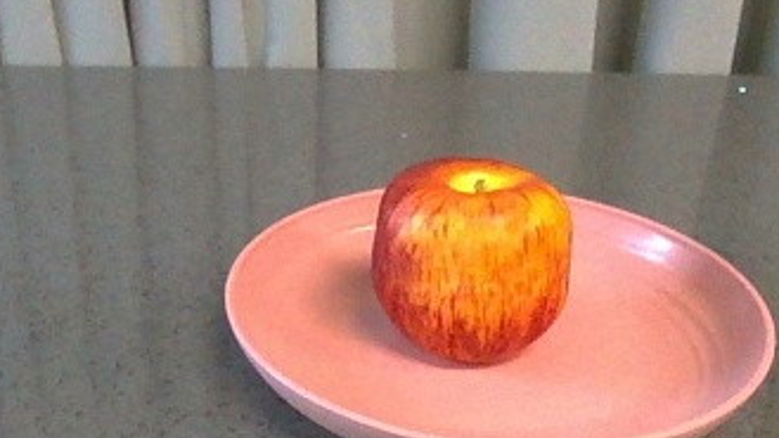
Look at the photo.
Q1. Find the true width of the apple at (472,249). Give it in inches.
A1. 2.6 in

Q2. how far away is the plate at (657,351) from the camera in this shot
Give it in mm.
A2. 346 mm

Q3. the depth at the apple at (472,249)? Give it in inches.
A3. 12.0 in

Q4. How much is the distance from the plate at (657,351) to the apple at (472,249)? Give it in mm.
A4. 91 mm

